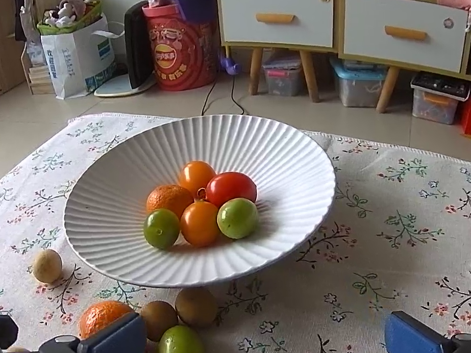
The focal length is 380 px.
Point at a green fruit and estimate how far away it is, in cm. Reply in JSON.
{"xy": [238, 215], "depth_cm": 25.2}
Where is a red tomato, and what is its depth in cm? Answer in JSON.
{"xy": [227, 185], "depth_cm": 27.9}
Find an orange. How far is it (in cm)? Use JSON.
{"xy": [99, 314], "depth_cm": 19.6}
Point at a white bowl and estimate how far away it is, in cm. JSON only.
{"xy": [289, 169], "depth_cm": 30.6}
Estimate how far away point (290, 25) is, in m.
1.03
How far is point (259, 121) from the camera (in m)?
0.34
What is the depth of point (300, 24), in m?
1.02
